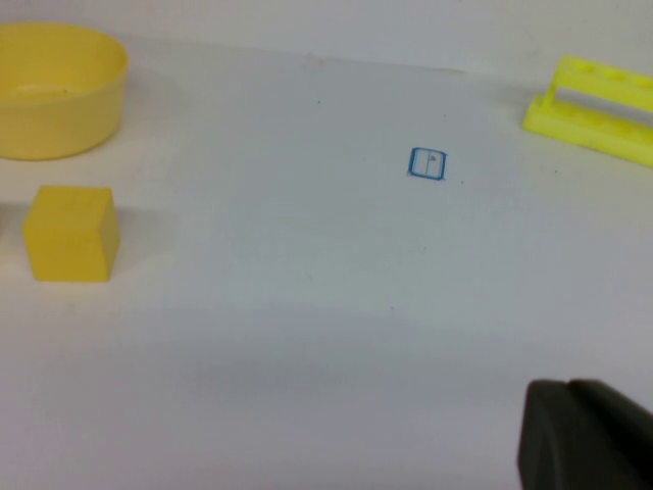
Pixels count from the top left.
From the camera's angle, does the small blue label at (427, 162) head right if it's pushed away from the outer yellow cube at (71, 235)?
[1] yes
[2] no
1

Placing cropped thumbnails of the outer yellow cube at (71, 235) and the small blue label at (427, 162) side by side in their original left-to-right order, which would be at the left end, the outer yellow cube at (71, 235) or the small blue label at (427, 162)?
[1] the outer yellow cube
[2] the small blue label
1

